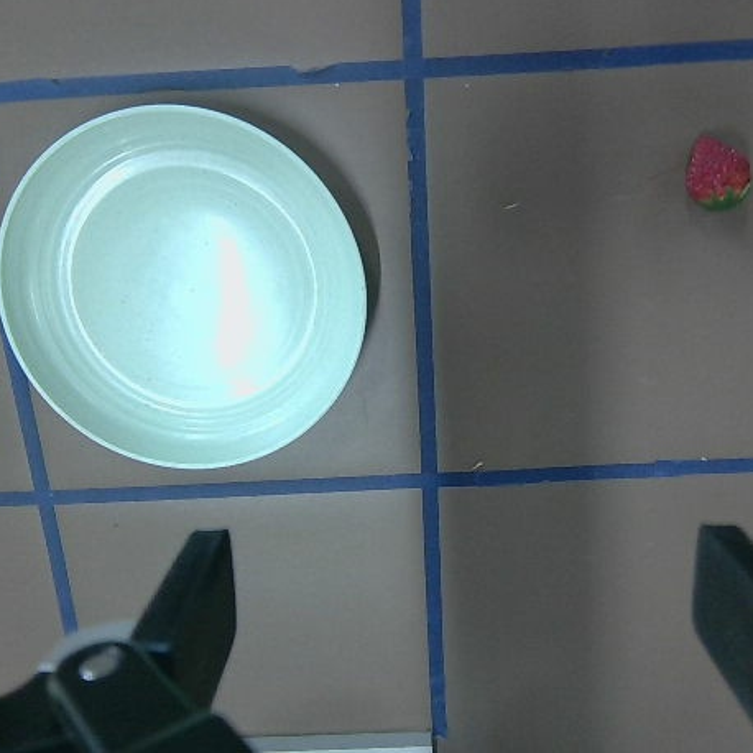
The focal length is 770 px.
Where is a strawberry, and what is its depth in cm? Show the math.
Position in the image: (717, 170)
Opposite edges: (702, 206), (731, 147)
Span in the image = sqrt((731 - 702)^2 + (206 - 147)^2) = 66 px
Physical span: about 3.3 cm
Distance from the camera = focal length * physical span / span in the image = 770 * 3.3 / 66 = 38.5 cm
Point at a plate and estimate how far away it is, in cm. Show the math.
Position in the image: (181, 280)
Opposite edges: (180, 106), (180, 466)
Span in the image = 466 - 106 = 360 px
Physical span: about 20.0 cm
Distance from the camera = focal length * physical span / span in the image = 770 * 20.0 / 360 = 42.8 cm
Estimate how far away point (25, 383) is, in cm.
45.3
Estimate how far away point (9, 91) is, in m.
0.403
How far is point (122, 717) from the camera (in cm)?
8.7
